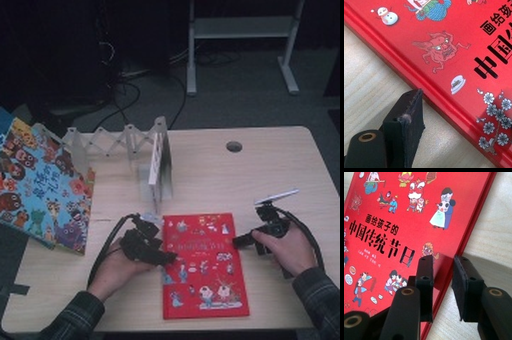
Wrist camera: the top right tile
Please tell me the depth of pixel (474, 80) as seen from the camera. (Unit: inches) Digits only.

3.9

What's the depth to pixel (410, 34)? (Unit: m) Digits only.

0.103

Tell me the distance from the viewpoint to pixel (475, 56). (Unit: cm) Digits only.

10.2

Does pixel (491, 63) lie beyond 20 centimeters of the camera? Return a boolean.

false

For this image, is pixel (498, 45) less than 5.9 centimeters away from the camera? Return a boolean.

false

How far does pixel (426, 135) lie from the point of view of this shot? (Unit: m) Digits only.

0.108

